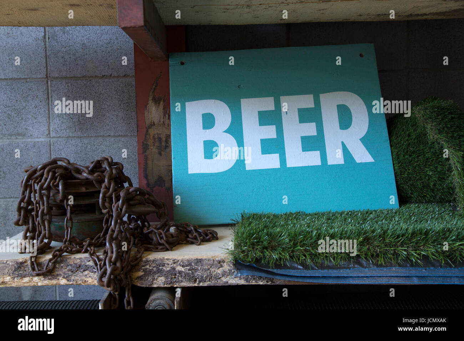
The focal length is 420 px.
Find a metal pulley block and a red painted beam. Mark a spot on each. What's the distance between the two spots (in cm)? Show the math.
Metal pulley block: at (77, 210), depth ≈ 102.1 cm
Red painted beam: at (156, 120), depth ≈ 129.4 cm
Offset in the image plane ≈ 28.8 cm
Depth offset = 129.4 - 102.1 = 27.3 cm
Straight-line distance = √(offset in the image plane² + depth offset²) = √(28.8² + 27.3²) = 39.7 cm
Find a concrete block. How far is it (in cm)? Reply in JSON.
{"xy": [357, 35], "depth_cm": 136.8}
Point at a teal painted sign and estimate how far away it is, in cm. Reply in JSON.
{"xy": [277, 133], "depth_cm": 123.4}
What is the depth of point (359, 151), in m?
1.233
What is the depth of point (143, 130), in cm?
129.7
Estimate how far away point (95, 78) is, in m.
1.341
